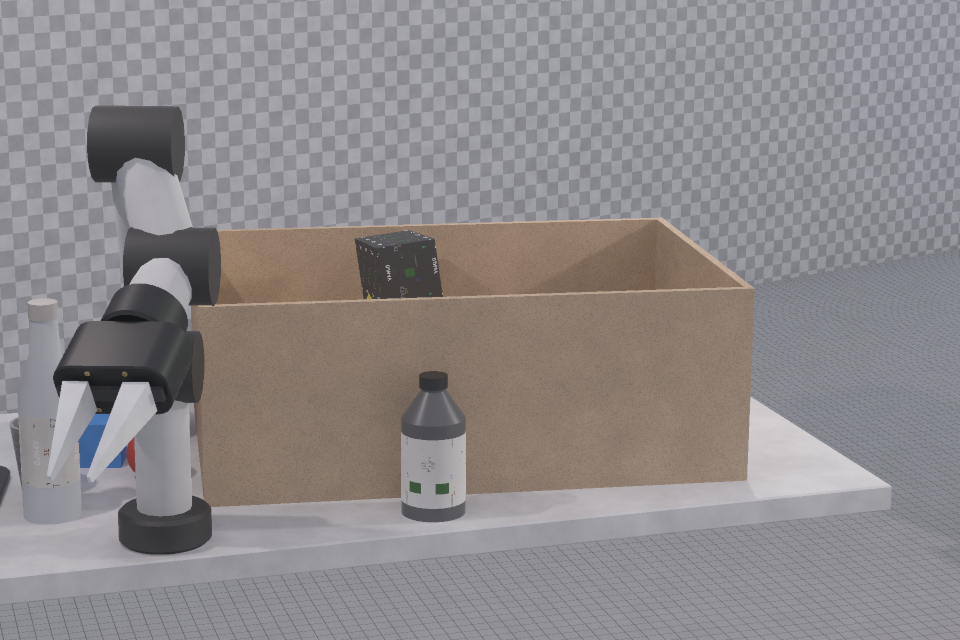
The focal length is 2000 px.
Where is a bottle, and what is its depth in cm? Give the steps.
Location: (40, 425)
Edges: (41, 299), (53, 523)
Apparent span = √((53 - 41)² + (523 - 299)²) = 224 px
True span ≈ 23.5 cm
Distance = focal length × true span / apparent span = 2000 × 23.5 / 224 = 209.8 cm
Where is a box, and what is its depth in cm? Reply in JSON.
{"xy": [398, 266], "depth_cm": 225.2}
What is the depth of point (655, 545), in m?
4.22
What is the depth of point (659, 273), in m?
2.55
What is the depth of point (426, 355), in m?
2.14
